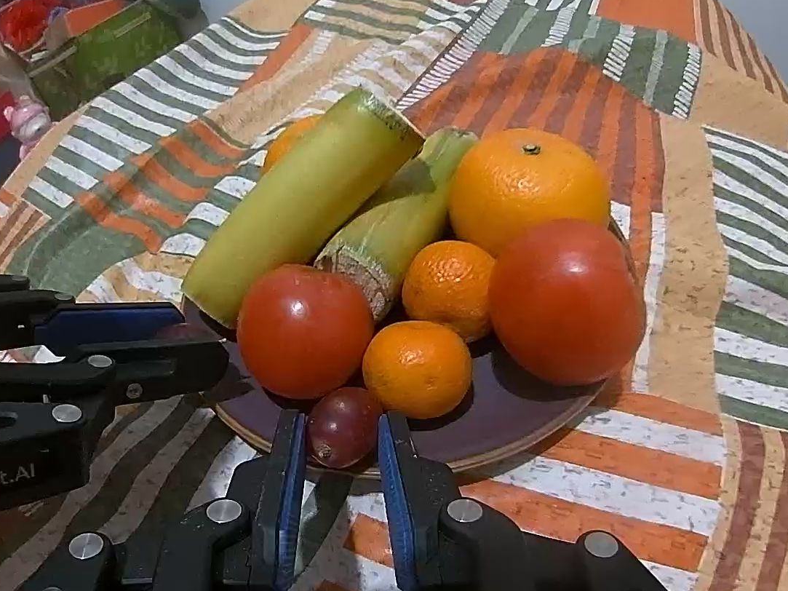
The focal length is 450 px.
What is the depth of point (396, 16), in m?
0.385
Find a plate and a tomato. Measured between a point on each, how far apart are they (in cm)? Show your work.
Plate: pixel (509, 411), depth ≈ 13.3 cm
Tomato: pixel (303, 322), depth ≈ 13.6 cm
Gap in the image plane ≈ 7.1 cm
Depth gap = 13.6 − 13.3 = 0.3 cm
Distance = √(gap in the image plane² + depth gap²) = √(7.1² + 0.3²) = 7.1 cm
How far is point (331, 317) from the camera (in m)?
0.136
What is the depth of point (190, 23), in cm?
131.4
